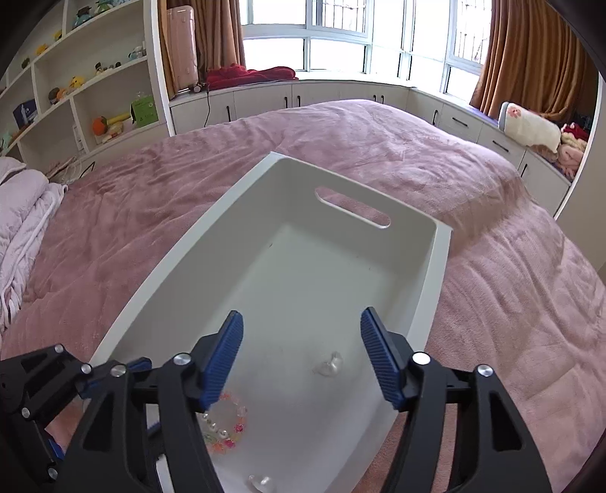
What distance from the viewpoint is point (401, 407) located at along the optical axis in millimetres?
61

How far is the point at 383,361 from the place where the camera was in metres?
0.083

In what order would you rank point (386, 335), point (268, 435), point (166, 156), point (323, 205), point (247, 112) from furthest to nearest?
point (247, 112)
point (166, 156)
point (323, 205)
point (268, 435)
point (386, 335)

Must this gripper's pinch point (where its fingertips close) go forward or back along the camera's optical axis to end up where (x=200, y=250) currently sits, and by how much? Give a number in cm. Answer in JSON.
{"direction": "forward", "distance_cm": 3.4}

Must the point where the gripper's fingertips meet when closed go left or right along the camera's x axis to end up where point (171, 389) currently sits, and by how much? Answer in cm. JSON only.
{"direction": "left", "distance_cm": 4.3}

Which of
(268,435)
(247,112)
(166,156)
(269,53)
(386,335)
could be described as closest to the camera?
(386,335)

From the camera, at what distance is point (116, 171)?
548mm

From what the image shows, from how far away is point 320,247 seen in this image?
273mm

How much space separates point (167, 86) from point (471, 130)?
1919mm

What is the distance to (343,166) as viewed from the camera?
451 mm

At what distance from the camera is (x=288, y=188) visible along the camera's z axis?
0.235 metres

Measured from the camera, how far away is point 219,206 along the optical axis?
17.4 centimetres

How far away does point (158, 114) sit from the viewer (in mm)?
664

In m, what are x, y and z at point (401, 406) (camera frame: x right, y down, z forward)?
(0.033, 0.052, 0.060)

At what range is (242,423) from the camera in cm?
16.6

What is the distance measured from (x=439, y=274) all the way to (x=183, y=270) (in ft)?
0.610

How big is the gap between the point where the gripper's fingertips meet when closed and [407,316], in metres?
0.074

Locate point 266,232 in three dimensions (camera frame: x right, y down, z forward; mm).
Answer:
(-41, -22, 258)

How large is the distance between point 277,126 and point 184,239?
2.026 ft

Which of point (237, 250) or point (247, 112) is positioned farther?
point (247, 112)

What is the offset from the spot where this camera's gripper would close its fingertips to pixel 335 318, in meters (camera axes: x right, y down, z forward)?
(0.031, 0.031, 0.099)

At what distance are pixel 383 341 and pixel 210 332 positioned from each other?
0.608 ft

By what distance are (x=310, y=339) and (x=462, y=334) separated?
17.1 cm

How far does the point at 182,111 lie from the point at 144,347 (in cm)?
126.0

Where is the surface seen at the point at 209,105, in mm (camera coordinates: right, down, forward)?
(-507, -788, 1003)

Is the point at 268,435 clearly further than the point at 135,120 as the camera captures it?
No
